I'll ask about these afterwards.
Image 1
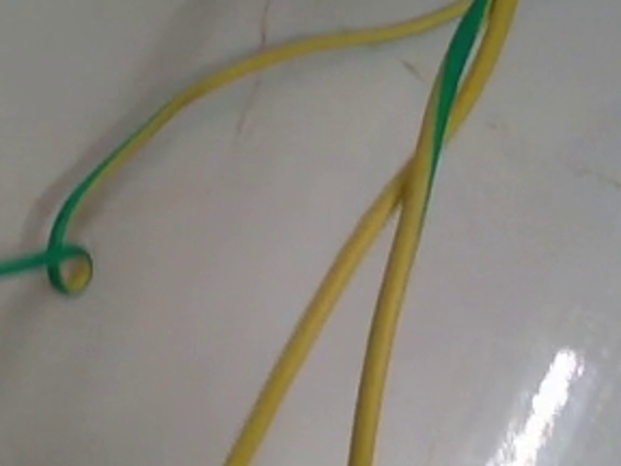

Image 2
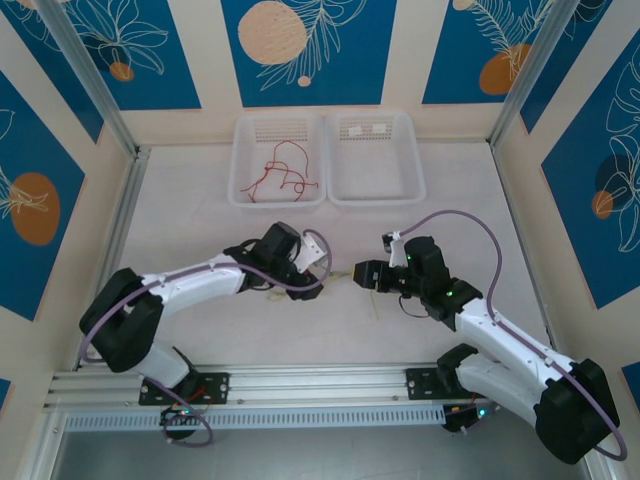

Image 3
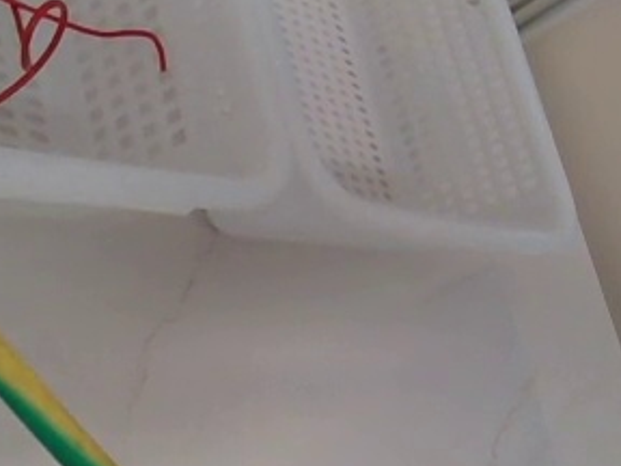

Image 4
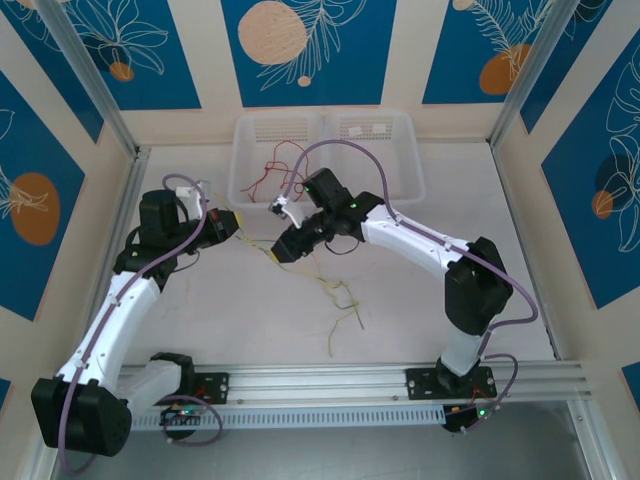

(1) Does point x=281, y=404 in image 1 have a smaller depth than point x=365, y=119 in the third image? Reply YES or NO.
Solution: YES
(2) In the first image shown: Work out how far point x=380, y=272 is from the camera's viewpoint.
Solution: 183 millimeters
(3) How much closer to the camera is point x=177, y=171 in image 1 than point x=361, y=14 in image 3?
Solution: 465 millimeters
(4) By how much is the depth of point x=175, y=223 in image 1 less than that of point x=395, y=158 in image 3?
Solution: 431 millimeters
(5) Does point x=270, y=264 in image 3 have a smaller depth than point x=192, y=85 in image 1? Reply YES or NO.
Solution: NO
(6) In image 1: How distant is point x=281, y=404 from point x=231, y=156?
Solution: 53 millimeters
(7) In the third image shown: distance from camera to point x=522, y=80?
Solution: 576 millimeters
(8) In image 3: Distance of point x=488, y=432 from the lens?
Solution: 575 millimeters
